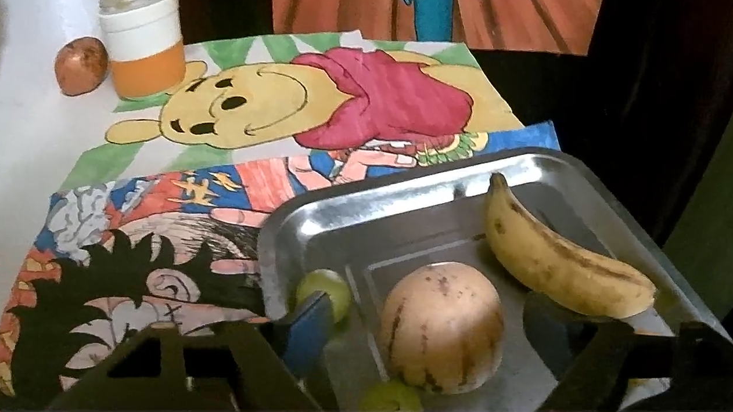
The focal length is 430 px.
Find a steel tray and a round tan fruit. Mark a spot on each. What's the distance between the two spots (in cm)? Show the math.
Steel tray: pixel (373, 231), depth ≈ 24.4 cm
Round tan fruit: pixel (441, 325), depth ≈ 15.1 cm
Gap across the image ≈ 4.5 cm
Depth gap = 24.4 − 15.1 = 9.3 cm
Total distance = √(gap across the image² + depth gap²) = √(4.5² + 9.3²) = 10.3 cm
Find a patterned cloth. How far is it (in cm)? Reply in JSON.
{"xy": [128, 255], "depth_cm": 21.1}
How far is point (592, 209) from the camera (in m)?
0.26
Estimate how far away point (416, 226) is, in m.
0.25
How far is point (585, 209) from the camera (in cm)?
25.9
